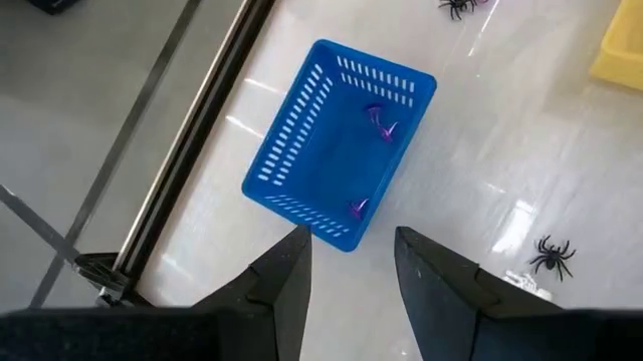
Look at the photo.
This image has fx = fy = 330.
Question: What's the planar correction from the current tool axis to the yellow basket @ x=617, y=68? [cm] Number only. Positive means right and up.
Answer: (20.6, 5.4)

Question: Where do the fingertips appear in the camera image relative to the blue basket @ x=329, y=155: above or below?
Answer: below

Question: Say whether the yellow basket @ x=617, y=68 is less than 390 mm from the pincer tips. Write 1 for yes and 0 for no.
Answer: 1

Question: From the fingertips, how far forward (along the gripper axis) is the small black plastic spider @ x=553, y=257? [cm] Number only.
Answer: 12.7

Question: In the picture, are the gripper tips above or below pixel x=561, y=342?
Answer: above

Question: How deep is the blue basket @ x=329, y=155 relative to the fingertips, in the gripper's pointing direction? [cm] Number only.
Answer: 21.8

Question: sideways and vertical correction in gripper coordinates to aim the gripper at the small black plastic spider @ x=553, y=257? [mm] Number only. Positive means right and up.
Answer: (173, -88)

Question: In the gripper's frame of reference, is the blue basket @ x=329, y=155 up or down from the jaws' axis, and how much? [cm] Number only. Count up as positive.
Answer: -2.9

